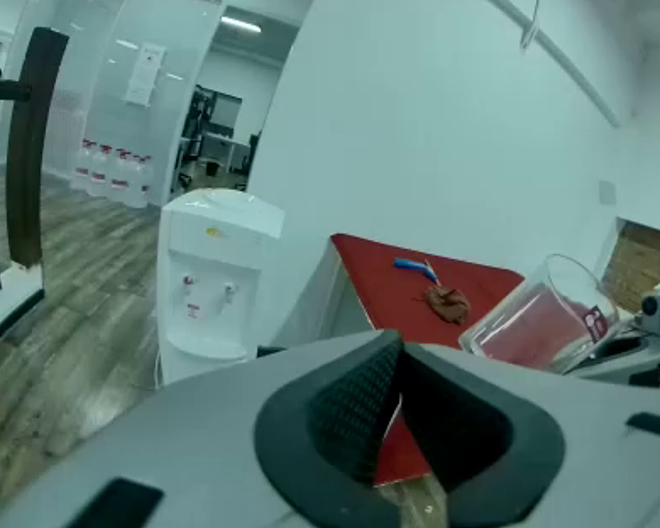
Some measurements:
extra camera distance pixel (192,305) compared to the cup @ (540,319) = 61.0 cm
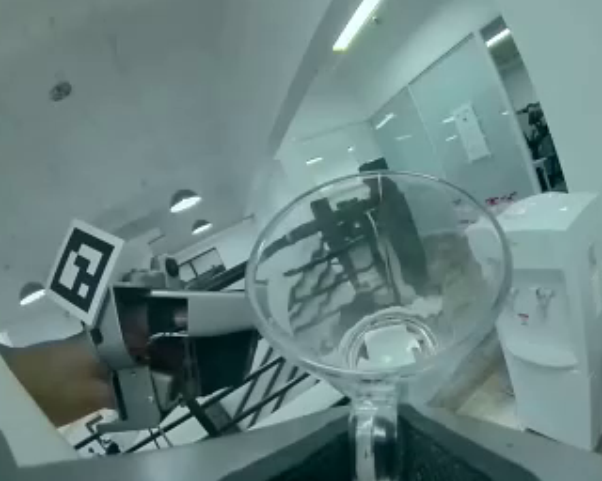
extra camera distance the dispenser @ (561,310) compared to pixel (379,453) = 40.9 cm
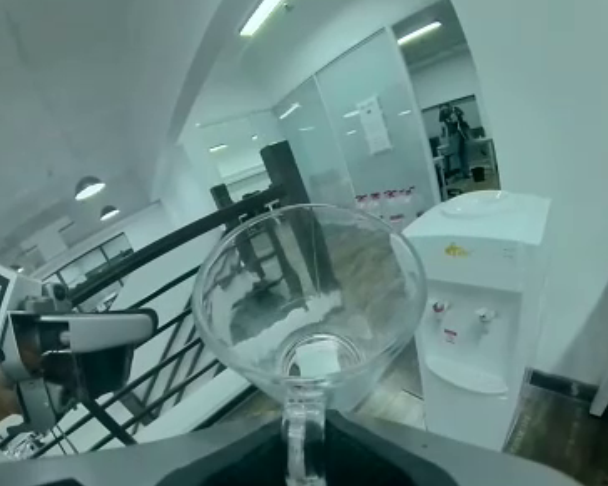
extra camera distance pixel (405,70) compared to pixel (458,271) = 203.6 cm
